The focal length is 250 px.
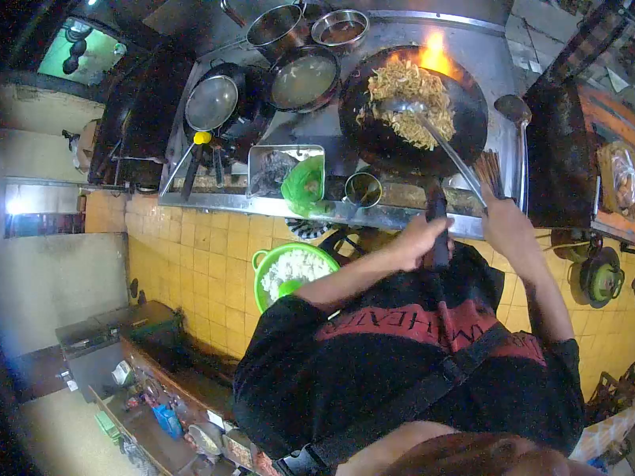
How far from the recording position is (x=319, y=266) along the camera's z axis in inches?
32.73

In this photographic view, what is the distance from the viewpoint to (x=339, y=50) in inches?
26.70

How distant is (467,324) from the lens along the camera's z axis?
22.0 centimetres

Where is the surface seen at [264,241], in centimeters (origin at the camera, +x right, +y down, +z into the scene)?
(-35.6, 2.4, 162.4)

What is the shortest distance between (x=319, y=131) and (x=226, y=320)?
5.145ft

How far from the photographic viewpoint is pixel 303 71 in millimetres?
722

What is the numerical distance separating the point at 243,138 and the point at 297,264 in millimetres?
499

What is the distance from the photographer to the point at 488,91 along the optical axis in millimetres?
559

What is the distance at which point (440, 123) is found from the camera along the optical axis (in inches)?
20.96

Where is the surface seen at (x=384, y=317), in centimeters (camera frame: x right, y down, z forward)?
(7.3, 9.0, 25.8)

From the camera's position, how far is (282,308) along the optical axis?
1.289 feet

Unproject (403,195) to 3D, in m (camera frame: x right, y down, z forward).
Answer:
(0.260, -0.130, 0.712)

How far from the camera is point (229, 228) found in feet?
5.62

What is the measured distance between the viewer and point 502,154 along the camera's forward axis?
55.9cm
